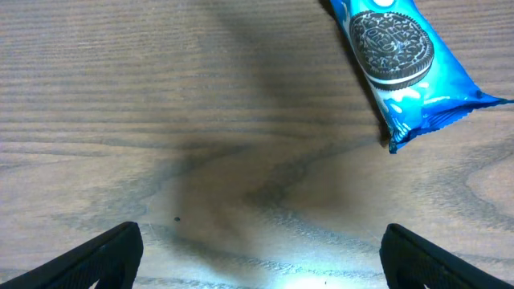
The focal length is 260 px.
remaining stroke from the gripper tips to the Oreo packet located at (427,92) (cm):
5.5
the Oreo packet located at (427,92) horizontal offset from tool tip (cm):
8.4 right
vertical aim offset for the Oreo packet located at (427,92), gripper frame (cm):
3.9 up
